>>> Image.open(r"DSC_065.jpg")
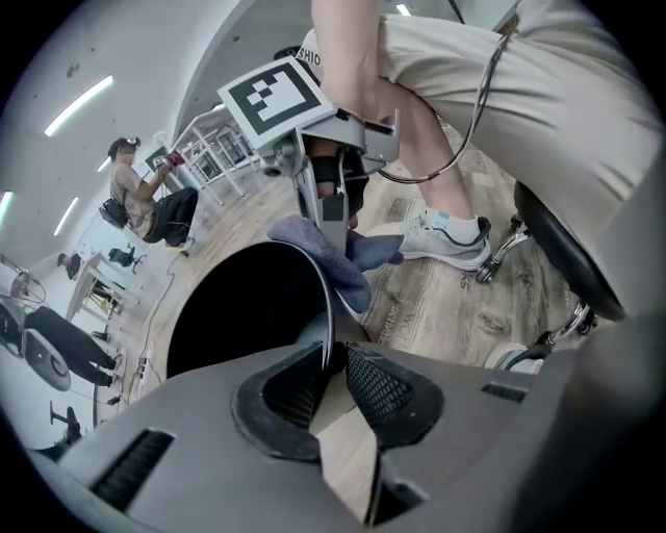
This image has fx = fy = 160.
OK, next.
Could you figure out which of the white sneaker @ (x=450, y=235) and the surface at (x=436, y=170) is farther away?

The white sneaker @ (x=450, y=235).

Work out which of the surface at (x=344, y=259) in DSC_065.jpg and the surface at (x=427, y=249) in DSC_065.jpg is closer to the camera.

The surface at (x=344, y=259) in DSC_065.jpg.

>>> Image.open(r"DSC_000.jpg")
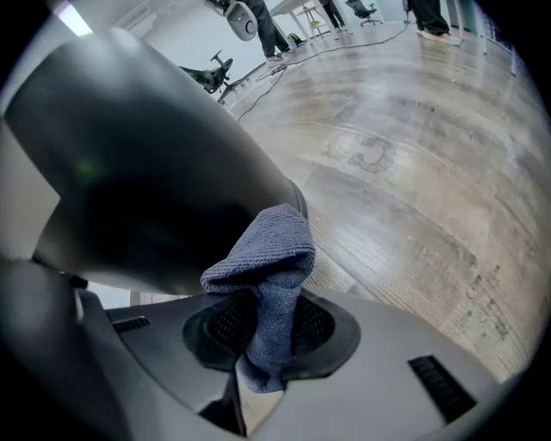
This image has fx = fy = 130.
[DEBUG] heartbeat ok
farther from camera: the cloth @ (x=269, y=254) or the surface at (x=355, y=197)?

The surface at (x=355, y=197).

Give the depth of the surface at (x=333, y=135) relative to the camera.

About 198 mm.

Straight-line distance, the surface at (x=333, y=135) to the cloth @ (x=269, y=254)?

About 240 mm.

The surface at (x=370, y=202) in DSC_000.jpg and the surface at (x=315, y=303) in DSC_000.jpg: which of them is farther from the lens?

The surface at (x=370, y=202) in DSC_000.jpg.

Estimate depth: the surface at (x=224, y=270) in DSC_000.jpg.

About 70 mm.

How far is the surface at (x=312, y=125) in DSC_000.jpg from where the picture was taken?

About 237 mm.

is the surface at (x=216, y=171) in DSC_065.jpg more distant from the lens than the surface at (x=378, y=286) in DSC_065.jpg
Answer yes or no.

Yes.

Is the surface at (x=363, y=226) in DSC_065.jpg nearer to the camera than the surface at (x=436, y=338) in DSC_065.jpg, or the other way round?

The surface at (x=436, y=338) in DSC_065.jpg.

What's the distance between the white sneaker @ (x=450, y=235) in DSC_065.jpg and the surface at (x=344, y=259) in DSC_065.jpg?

About 266 mm.

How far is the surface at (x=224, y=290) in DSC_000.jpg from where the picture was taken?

About 76 mm.

